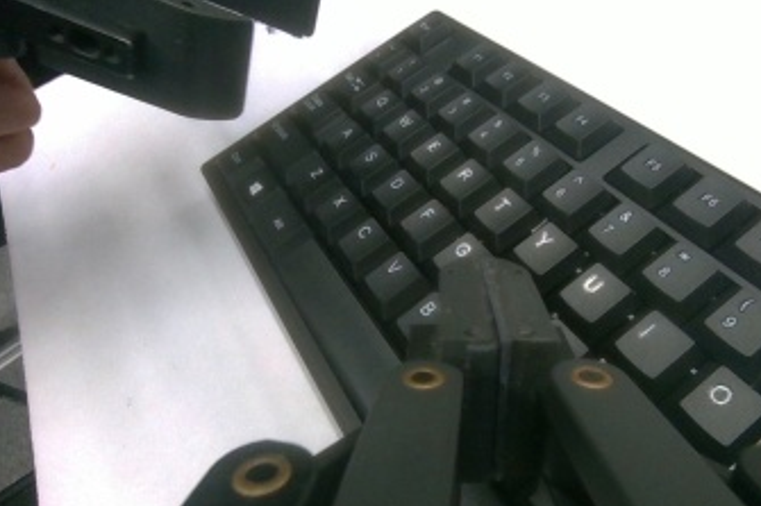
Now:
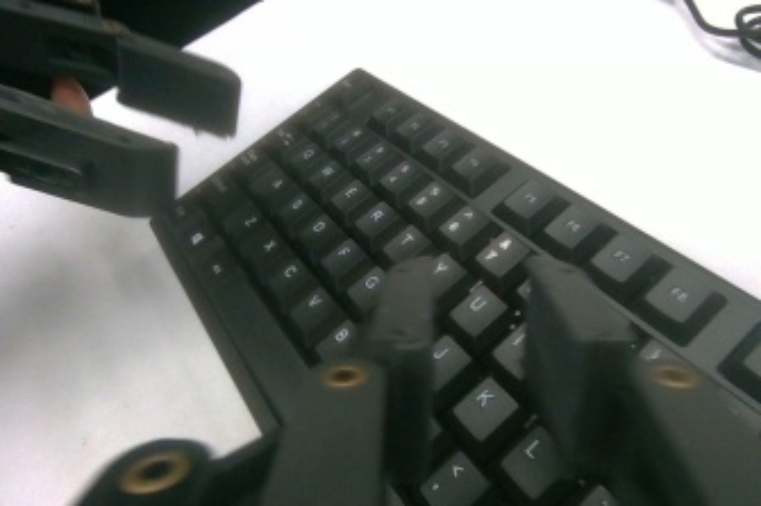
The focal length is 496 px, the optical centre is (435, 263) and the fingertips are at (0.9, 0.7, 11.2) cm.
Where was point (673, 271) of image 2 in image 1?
out of view
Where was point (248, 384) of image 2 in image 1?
[314, 354]
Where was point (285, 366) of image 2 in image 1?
[359, 340]
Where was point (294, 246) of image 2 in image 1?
[368, 204]
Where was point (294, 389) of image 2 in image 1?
[370, 372]
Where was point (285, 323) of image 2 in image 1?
[359, 290]
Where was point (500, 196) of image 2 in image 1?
[615, 160]
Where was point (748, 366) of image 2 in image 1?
out of view
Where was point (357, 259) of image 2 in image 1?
[444, 223]
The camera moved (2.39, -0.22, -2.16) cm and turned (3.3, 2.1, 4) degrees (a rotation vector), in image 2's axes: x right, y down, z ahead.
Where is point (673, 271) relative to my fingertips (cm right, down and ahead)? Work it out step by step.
Match in image 1: out of view, so can't triangulate
Estimated depth ≈ 13.9 cm
Right of the camera = (x - centre x) · depth / focal length = (673 - 435) · 13.9 / 496 = 6.7 cm
Down from the camera = (y - centre y) · depth / focal length = (271 - 263) · 13.9 / 496 = 0.2 cm
Offset = (right, down, depth) - fingertips = (6.7, 0.2, 13.9) - (0.9, 0.7, 11.2) = (5.8, -0.5, 2.7) cm
Between the fingers? no
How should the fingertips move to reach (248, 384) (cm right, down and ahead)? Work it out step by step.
Match in image 1: (314, 354)
Lens distortion: small
Corrected for the turn = (314, 354) rotated by (-3.3, -2.1, -4) degrees = (301, 394)
Disparity in x = 301 - 248 = 53 px
Pixels from centre = 301 - 435 = -134 px
Depth = (focal length · move right - pixels from centre · move ahead) / disparity = (496 · 2.39 - (-134) · (-2.16)) / 53 = (1185.44 - 289.44) / 53 = 896 / 53 = 16.9 cm
Right of the camera = (x - centre x) · depth / focal length = (248 - 435) · 16.9 / 496 = -6.4 cm
Down from the camera = (y - centre y) · depth / focal length = (384 - 263) · 16.9 / 496 = 4.1 cm
Offset = (right, down, depth) - fingertips = (-6.4, 4.1, 16.9) - (0.9, 0.7, 11.2) = (-7.3, 3.4, 5.7) cm
Between the fingers? no
